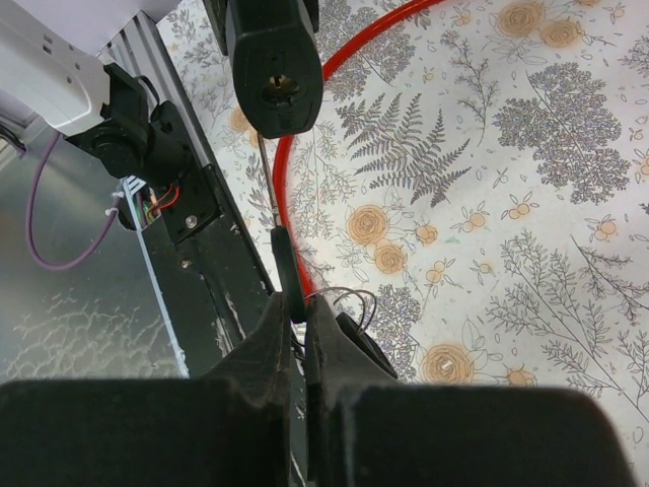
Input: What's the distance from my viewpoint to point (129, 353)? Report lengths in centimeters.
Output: Maybe 49.2 cm.
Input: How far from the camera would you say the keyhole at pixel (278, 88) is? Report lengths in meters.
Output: The keyhole at pixel (278, 88) sits about 0.146 m away.
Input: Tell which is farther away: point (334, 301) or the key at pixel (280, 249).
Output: Point (334, 301), I'd say.
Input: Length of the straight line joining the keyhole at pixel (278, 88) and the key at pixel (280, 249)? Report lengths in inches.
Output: Around 2.1 in.
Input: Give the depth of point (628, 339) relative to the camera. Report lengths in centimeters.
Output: It's 31.9 cm away.
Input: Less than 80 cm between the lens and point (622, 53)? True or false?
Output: True.
